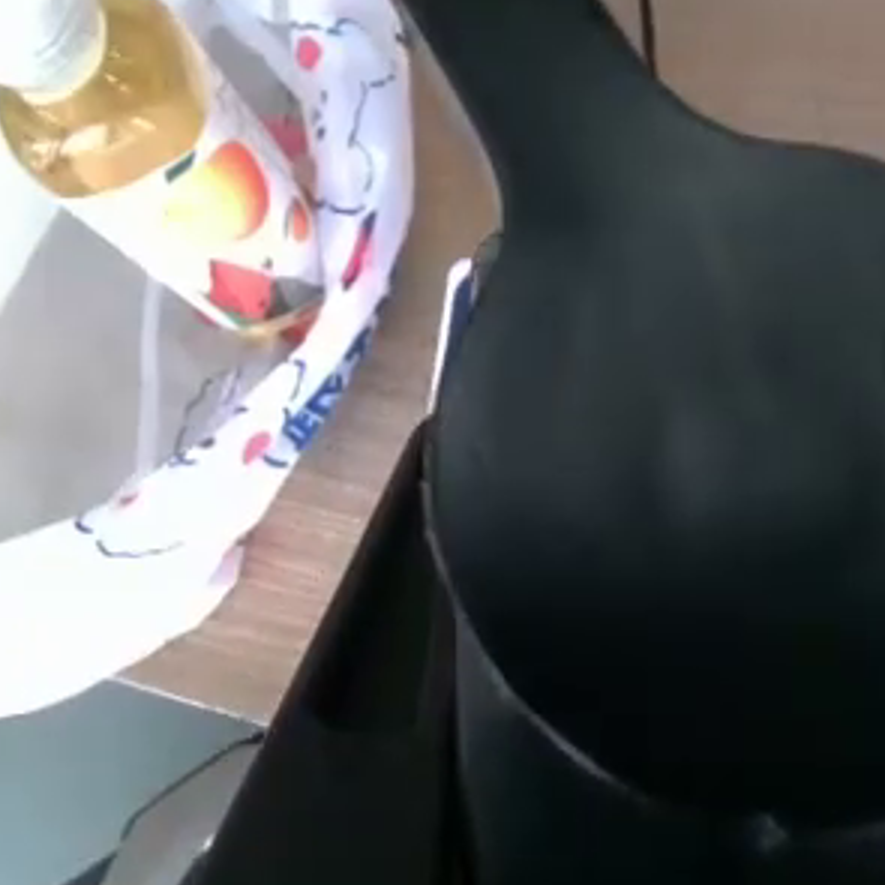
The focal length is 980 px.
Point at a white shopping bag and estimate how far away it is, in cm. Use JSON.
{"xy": [28, 442], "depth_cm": 42.4}
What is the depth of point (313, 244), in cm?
38.5
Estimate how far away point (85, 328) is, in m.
0.431
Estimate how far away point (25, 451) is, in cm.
42.3
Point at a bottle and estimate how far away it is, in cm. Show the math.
Pixel: (136, 136)
Opposite edges: (57, 196), (215, 67)
Size in pixels = √((215 - 57)² + (196 - 67)²) = 204 px
Physical size ≈ 6.4 cm
Depth = focal length × physical size / size in pixels = 980 × 6.4 / 204 = 30.7 cm
